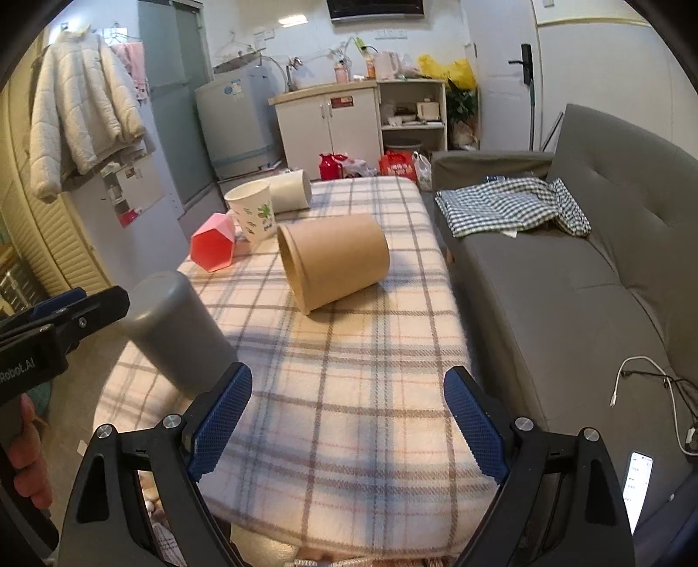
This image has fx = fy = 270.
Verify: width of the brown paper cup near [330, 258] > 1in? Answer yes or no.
yes
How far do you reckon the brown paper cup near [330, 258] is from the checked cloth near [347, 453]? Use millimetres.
152mm or so.
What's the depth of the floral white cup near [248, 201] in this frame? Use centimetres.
I'd say 34.5cm.
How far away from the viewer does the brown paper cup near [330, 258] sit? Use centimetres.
22.2cm or so.
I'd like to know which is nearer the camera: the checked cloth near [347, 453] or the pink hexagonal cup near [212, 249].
Going with the checked cloth.
